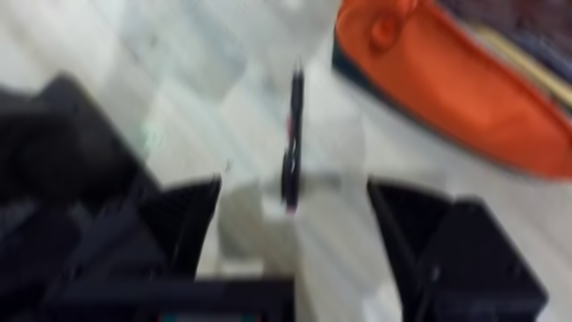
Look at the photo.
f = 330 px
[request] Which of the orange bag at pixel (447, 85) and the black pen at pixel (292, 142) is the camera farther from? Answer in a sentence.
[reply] Between the orange bag at pixel (447, 85) and the black pen at pixel (292, 142), the one lying at greater depth is the black pen.
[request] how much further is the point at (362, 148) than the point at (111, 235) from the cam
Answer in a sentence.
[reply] The offset in depth of the point at (362, 148) relative to the point at (111, 235) is 18.4 cm.
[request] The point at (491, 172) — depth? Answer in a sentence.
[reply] Looking through the camera, the point at (491, 172) is about 29.6 cm away.
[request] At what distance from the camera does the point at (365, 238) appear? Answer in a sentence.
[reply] The depth of the point at (365, 238) is 30.5 cm.
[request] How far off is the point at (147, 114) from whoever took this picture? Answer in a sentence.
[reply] The camera sees the point at (147, 114) at a depth of 33.3 cm.
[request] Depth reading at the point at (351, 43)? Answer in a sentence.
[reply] The camera is separated from the point at (351, 43) by 26.9 cm.
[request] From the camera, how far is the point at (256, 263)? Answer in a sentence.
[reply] The estimated depth of the point at (256, 263) from the camera is 31.4 cm.
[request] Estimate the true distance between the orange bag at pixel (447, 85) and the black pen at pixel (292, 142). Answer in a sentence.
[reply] In the real scene, the orange bag at pixel (447, 85) and the black pen at pixel (292, 142) are separated by 13.9 cm, point to point.
